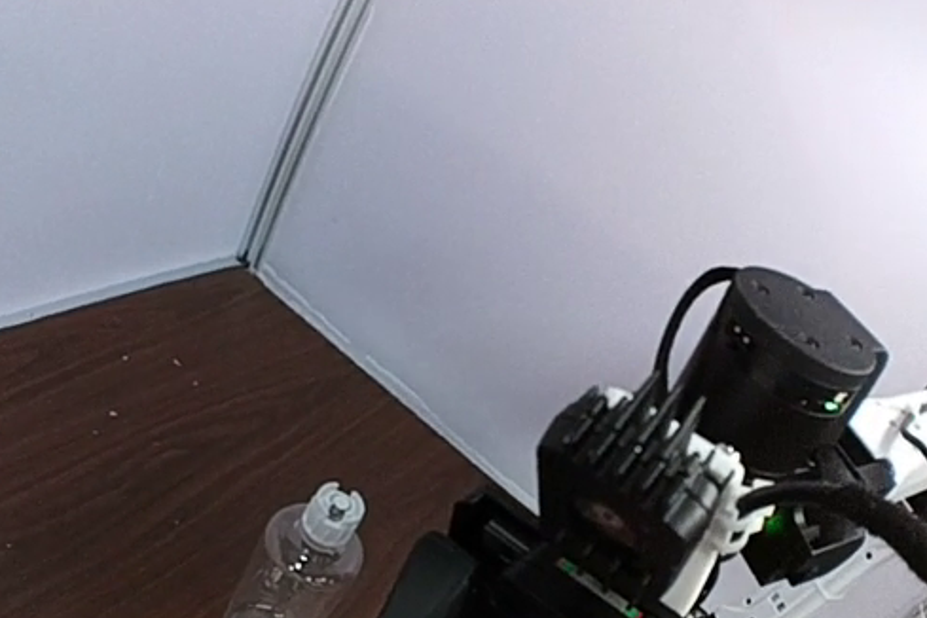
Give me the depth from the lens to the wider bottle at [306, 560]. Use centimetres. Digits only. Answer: 38.6
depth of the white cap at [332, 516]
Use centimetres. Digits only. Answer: 37.4
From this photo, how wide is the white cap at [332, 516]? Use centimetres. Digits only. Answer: 3.2
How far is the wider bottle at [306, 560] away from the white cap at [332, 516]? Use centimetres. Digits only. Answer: 3.8
